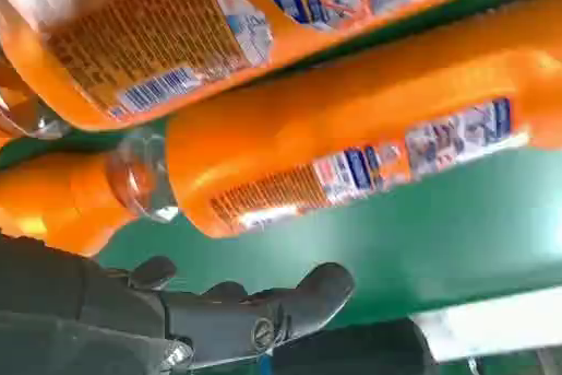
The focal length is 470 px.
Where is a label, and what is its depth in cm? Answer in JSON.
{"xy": [180, 33], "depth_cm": 17.6}
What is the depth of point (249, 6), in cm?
17.0
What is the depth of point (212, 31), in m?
0.176
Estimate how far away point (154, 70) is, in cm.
18.7
